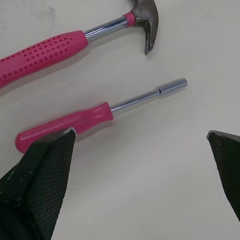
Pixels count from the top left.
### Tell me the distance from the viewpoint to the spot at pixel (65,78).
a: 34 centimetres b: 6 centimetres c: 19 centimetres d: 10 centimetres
c

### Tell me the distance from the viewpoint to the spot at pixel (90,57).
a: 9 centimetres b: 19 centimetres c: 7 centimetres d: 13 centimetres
b

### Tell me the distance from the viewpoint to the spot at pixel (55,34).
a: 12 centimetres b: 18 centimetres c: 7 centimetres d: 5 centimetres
b

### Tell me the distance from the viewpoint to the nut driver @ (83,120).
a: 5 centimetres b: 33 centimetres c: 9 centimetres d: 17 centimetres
d

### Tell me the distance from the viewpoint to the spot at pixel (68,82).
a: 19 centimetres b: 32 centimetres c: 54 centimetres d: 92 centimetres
a

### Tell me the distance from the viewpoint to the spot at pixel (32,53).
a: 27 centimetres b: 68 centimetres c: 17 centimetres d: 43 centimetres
c

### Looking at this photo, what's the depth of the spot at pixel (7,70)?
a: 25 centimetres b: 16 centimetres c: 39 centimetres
b

